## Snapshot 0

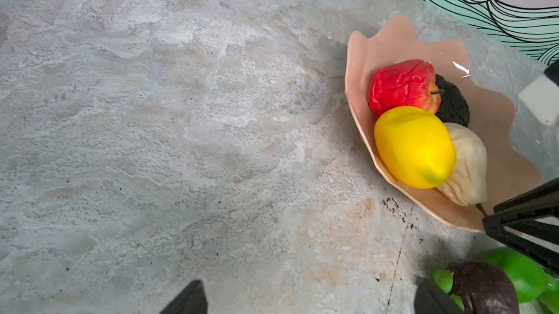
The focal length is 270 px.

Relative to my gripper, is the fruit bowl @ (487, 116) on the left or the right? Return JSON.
{"estimate": "right"}
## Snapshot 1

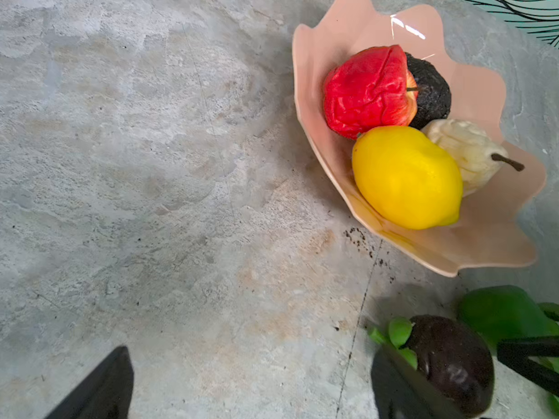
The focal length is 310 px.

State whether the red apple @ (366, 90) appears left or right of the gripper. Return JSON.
{"estimate": "right"}
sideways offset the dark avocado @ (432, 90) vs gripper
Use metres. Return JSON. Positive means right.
{"right_m": 0.162}
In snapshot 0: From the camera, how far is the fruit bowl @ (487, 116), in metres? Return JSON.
{"estimate_m": 0.354}
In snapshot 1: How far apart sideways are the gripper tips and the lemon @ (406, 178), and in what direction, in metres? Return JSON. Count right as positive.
{"right_m": 0.111}
